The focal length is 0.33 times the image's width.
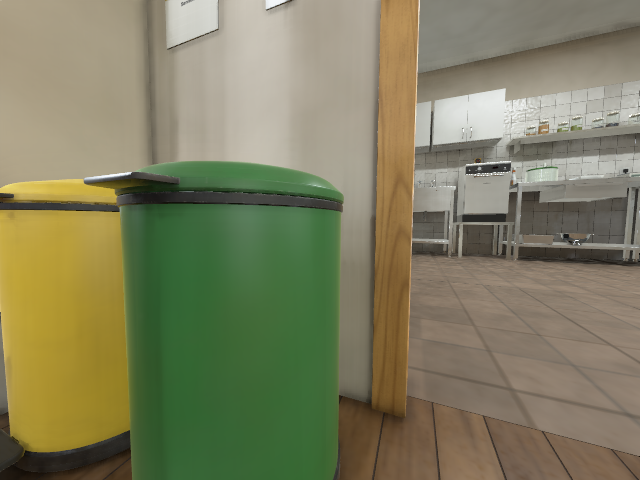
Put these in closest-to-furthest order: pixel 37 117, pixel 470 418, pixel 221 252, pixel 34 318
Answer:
pixel 221 252 → pixel 34 318 → pixel 470 418 → pixel 37 117

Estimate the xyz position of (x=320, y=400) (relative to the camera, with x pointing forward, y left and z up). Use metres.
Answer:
(0.299, -0.001, -0.204)

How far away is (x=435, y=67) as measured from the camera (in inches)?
135.53

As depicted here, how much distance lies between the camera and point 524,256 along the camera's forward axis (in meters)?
3.158

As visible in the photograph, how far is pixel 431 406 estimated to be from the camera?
525 millimetres

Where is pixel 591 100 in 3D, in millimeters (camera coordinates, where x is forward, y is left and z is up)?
(2885, -3325, 1708)

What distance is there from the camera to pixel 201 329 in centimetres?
23.1

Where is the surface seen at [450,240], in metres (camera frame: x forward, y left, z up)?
(3.011, -1.668, -0.006)

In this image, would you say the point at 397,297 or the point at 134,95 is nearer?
the point at 397,297

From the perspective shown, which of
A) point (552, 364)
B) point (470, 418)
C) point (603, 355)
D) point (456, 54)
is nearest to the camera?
point (470, 418)

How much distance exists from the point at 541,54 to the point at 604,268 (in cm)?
277.1

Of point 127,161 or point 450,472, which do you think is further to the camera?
point 127,161

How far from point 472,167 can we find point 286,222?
3.393 m

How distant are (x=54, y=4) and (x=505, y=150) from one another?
13.784 ft

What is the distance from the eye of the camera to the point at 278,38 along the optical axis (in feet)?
1.857

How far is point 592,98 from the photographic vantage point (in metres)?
2.880

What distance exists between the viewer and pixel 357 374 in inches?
21.23

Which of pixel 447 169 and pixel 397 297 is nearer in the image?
pixel 397 297

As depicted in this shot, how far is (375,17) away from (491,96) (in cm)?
352.7

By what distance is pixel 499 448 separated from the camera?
1.402 feet

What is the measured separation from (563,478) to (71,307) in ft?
2.724

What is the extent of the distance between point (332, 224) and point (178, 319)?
0.199m

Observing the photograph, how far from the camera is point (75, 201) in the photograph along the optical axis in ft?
1.196
